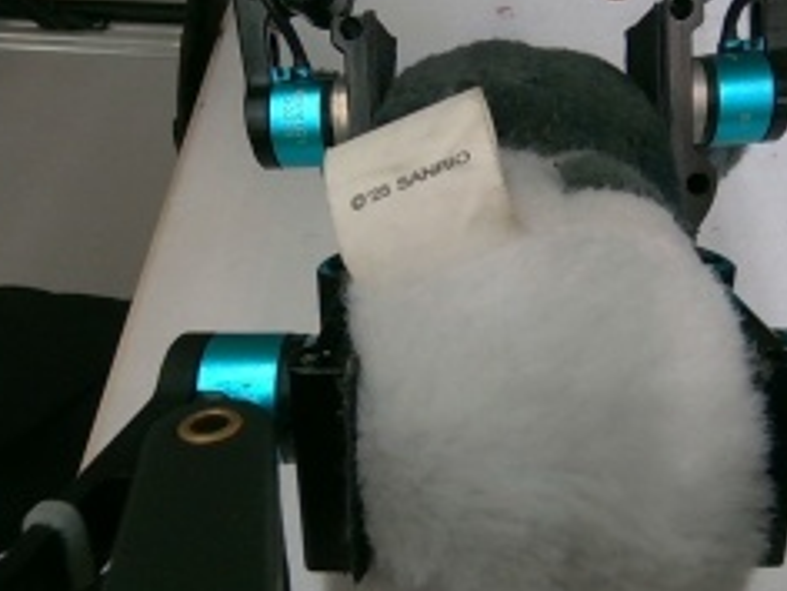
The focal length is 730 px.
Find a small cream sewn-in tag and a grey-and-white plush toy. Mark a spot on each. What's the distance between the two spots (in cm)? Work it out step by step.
Small cream sewn-in tag: pixel (415, 188), depth ≈ 6.7 cm
Grey-and-white plush toy: pixel (565, 435), depth ≈ 6.2 cm
Difference in the image plane ≈ 2.5 cm
Depth difference = 6.7 - 6.2 = 0.5 cm
Total distance = √(difference in the image plane² + depth difference²) = √(2.5² + 0.5²) = 2.5 cm
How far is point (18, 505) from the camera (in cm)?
36.9
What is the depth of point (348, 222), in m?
0.068
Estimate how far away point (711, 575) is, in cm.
6.4
